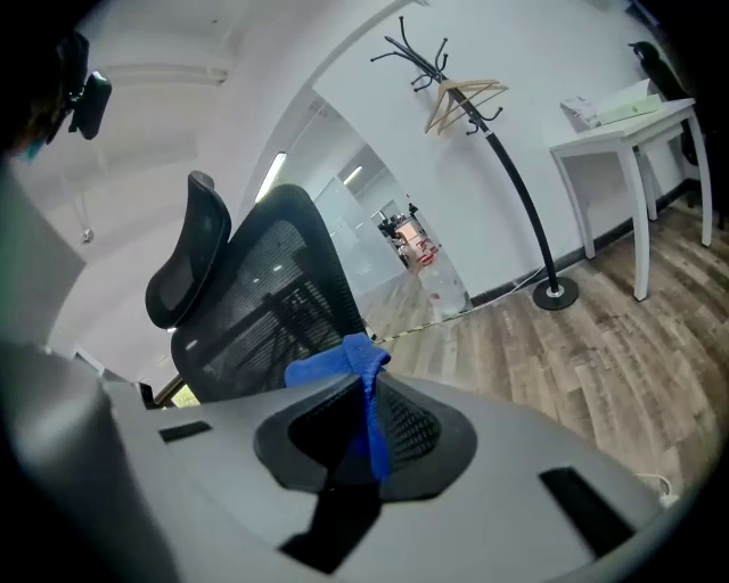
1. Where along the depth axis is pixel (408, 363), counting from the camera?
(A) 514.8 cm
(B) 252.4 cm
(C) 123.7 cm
(C) 123.7 cm
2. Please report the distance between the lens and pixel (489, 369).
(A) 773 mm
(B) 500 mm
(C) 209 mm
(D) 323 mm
(A) 773 mm
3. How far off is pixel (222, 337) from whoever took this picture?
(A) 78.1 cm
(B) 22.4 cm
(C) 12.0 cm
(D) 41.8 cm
(B) 22.4 cm
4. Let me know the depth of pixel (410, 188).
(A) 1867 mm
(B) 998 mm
(B) 998 mm
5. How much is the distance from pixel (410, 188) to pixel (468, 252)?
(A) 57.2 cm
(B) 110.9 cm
(A) 57.2 cm
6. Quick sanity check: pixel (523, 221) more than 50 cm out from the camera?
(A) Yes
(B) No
(A) Yes
